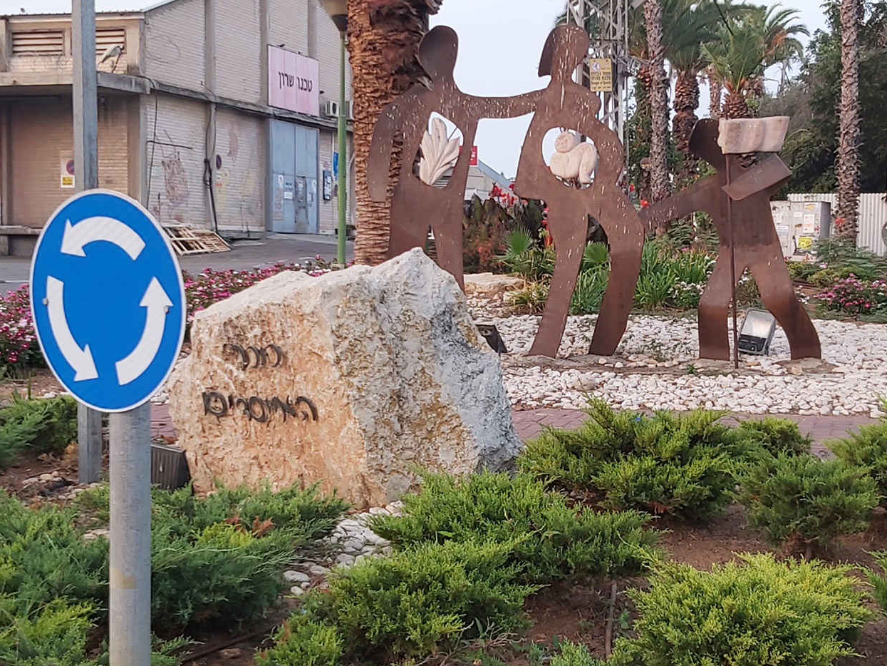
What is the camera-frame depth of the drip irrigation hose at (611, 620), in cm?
358.8
